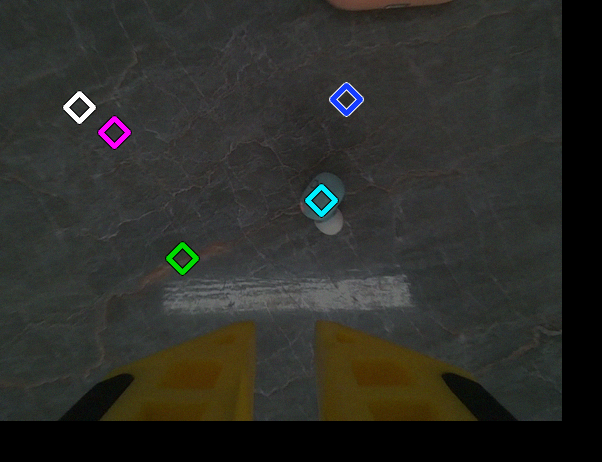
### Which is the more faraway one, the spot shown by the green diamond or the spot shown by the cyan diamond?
The spot shown by the green diamond

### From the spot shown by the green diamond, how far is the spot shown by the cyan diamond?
7.8 cm

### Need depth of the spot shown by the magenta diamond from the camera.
16.1 cm

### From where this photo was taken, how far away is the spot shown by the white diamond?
16.0 cm

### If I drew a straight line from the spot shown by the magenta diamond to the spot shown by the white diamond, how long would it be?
2.0 cm

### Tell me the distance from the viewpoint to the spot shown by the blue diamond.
14.6 cm

